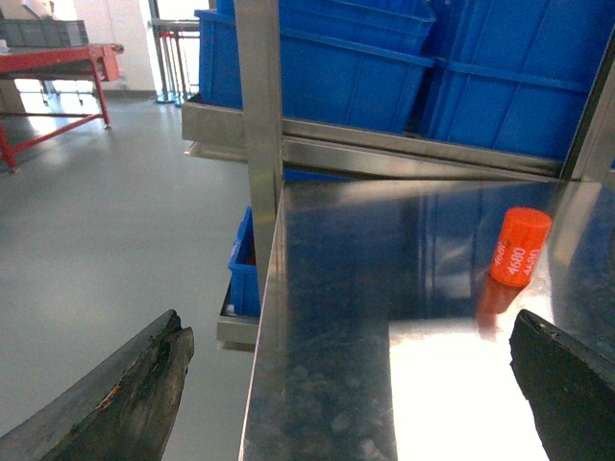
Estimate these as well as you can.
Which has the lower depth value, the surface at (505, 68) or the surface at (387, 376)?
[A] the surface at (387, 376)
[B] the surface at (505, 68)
A
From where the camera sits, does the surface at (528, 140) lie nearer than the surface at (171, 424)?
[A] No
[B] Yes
A
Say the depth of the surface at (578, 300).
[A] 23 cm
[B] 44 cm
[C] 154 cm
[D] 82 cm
B
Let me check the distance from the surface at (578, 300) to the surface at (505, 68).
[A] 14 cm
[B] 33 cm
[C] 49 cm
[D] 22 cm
C
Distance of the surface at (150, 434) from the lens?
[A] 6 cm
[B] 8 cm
B
